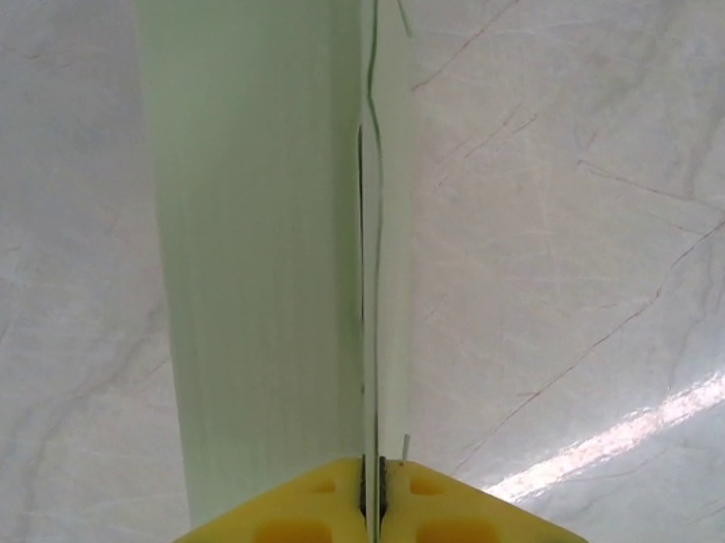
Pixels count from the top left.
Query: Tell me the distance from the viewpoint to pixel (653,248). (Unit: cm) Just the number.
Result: 19.7
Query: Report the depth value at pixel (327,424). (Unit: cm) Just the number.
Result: 23.6
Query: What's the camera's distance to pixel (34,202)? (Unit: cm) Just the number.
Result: 23.4
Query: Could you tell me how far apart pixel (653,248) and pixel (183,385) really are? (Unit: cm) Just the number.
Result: 20.6
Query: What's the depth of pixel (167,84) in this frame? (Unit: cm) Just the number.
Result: 21.8
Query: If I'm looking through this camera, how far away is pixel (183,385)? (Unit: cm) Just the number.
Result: 24.3
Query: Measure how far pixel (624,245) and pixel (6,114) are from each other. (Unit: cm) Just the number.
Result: 26.0
